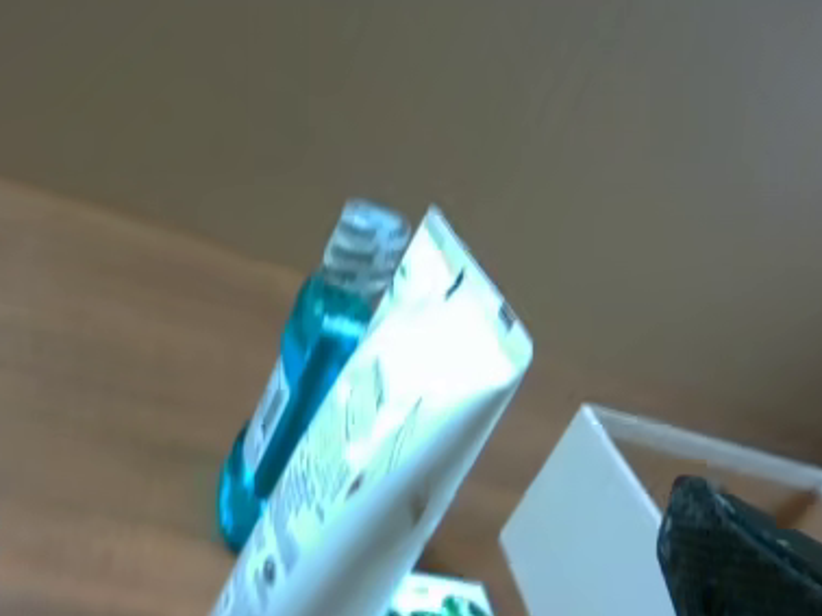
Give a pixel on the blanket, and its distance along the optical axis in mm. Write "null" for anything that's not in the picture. null
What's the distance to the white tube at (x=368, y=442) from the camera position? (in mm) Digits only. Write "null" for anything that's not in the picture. 173
